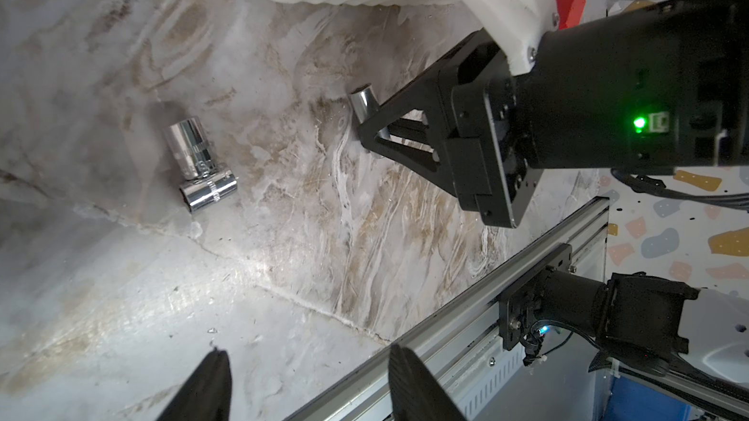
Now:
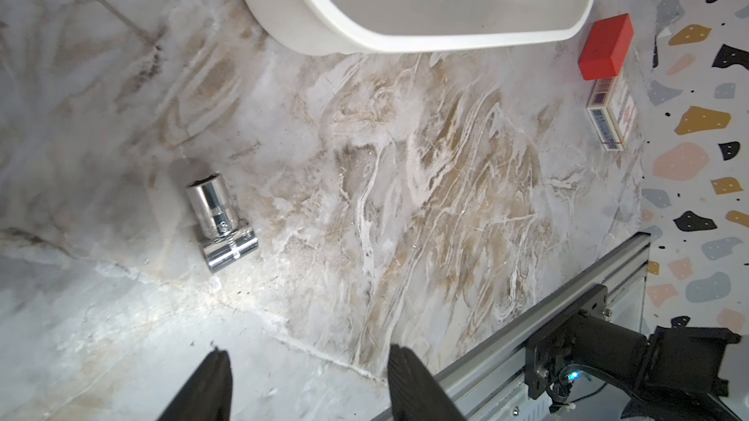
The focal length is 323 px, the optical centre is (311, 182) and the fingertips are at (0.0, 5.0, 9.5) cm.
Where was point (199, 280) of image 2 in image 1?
[180, 225]
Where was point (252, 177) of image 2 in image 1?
[229, 124]
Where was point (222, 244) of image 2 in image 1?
[201, 185]
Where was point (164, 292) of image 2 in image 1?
[145, 235]
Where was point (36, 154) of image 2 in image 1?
[5, 89]
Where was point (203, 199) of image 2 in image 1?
[180, 137]
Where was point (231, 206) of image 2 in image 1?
[209, 150]
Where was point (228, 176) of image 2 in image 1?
[205, 122]
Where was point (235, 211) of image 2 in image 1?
[213, 156]
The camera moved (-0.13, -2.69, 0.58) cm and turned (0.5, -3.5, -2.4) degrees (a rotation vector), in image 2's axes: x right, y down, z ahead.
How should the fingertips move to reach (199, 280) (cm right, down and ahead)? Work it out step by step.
In image 1: (180, 225)
Lens distortion: small
Without the rotation = (180, 225) rotated by (-0.5, 3.5, 2.4) degrees = (201, 222)
Disparity in y = 222 - 280 = -58 px
Pixels from centre = 222 - 182 = 40 px
Depth = (focal length * move down - pixels from centre * move ahead) / disparity = (323 * (-2.69) - 40 * 0.58) / (-58) = (-868.87 - 23.2) / (-58) = -892.07 / (-58) = 15.4 cm
Right of the camera ~ -5.4 cm
Down from the camera ~ 4.3 cm
Offset = (right, down, depth) - fingertips = (-5.4, 4.3, 15.4) - (0.0, 5.0, 9.5) = (-5.4, -0.7, 5.9) cm
If I closed now, would that point be between the fingertips? no
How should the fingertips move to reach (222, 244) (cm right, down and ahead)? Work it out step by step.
In image 1: (201, 185)
Lens distortion: small
Without the rotation = (201, 185) rotated by (-0.5, 3.5, 2.4) degrees = (222, 184)
Disparity in y = 184 - 244 = -60 px
Pixels from centre = 184 - 182 = 2 px
Depth = (focal length * move down - pixels from centre * move ahead) / disparity = (323 * (-2.69) - 2 * 0.58) / (-60) = (-868.87 - 1.16) / (-60) = -870.03 / (-60) = 14.5 cm
Right of the camera ~ -4.0 cm
Down from the camera ~ 2.6 cm
Offset = (right, down, depth) - fingertips = (-4.0, 2.6, 14.5) - (0.0, 5.0, 9.5) = (-4.0, -2.4, 5.0) cm
If I closed now, would that point be between the fingertips? no
